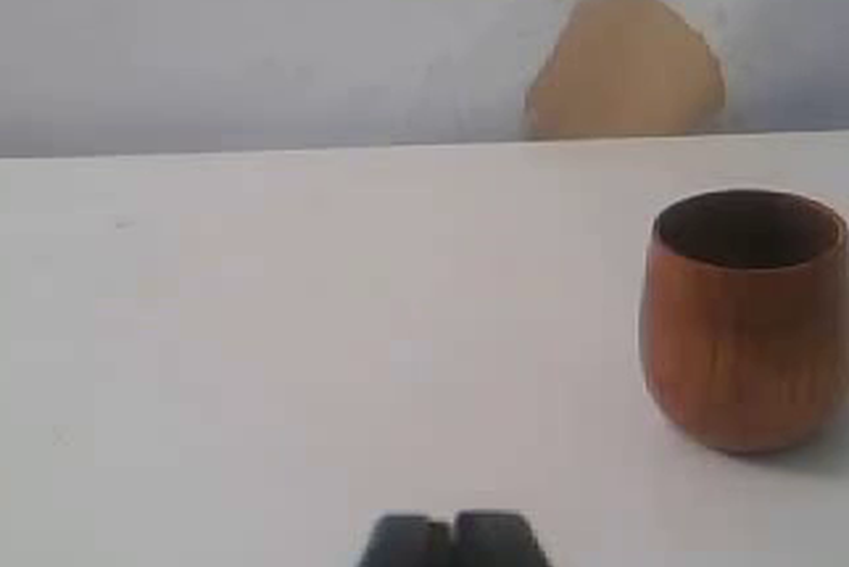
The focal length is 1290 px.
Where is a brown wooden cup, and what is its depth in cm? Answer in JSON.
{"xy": [752, 317], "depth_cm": 41.7}
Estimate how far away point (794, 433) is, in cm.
43.6
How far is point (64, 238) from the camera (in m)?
0.672
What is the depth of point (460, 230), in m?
0.648
